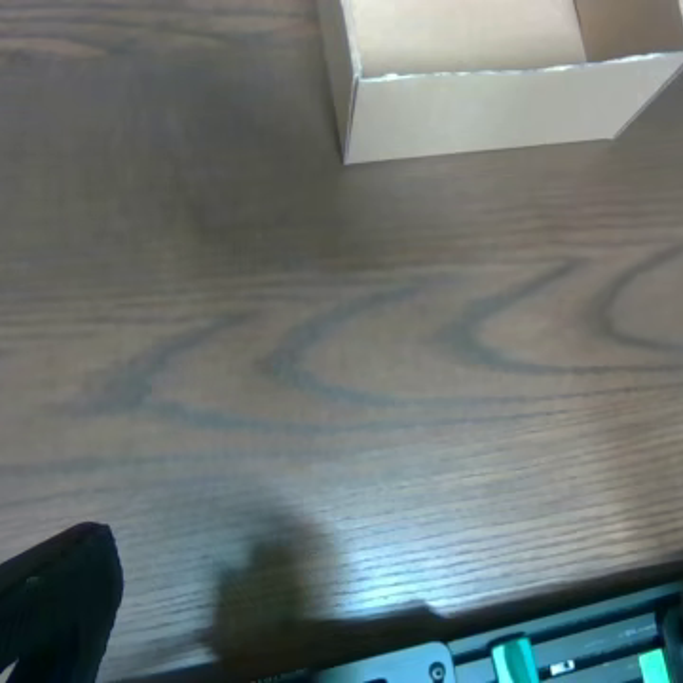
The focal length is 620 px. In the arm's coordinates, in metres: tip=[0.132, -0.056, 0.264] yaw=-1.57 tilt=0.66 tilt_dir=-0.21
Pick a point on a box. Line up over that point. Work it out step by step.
Box: pixel (463, 74)
Going straight down, the gripper lands at: (325, 483)
Gap right in the image ≈ 0.059 m
Gap up in the image ≈ 0.205 m
Image right, in the arm's axes = (cos(yaw), sin(yaw)) = (cos(-1.57), sin(-1.57)) = (0.001, -1.000)
Image up, in the arm's axes = (-sin(yaw), cos(yaw)) = (1.000, 0.001)
Move = gap right × image right + gap up × image up = 0.059 × (0.001, -1.000) + 0.205 × (1.000, 0.001) = (0.205, -0.059) m
Target = tip + move = (0.132, -0.056) + (0.205, -0.059) = (0.337, -0.115) m
Length of the move = √(0.205² + (-0.059)²) = 0.213 m
Lined up already (within 0.02 m)? 0.213 ≥ 0.02, so no
